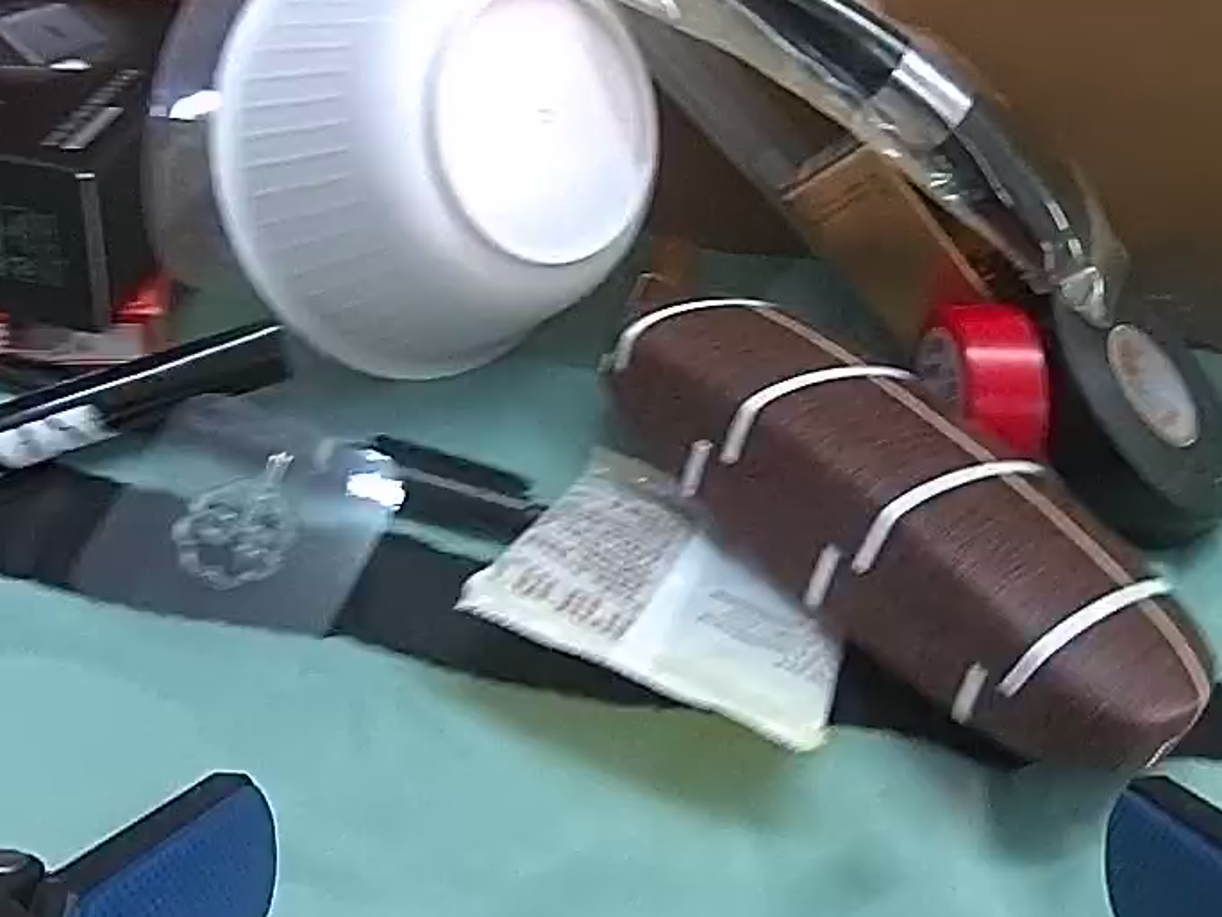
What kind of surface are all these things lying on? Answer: A pale green, cloth-like surface
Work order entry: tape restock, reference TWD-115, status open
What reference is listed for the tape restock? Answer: TWD-115
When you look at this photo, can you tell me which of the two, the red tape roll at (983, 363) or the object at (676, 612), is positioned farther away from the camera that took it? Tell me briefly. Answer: The farther one is the red tape roll.
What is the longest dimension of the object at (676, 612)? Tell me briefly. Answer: I'd guess 6.8cm.
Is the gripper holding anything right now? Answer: No, it looks empty.
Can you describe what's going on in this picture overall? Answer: A cluttered collection of items sits on a pale green surface, including a tipped white bowl, a long brown object with white stitch-like bands, a small printed packet, and red and black rolls of tape. Dark boxes, clear plastic and brown cardboard are packed in behind them. Two blue gripper fingertips show at the bottom corners.
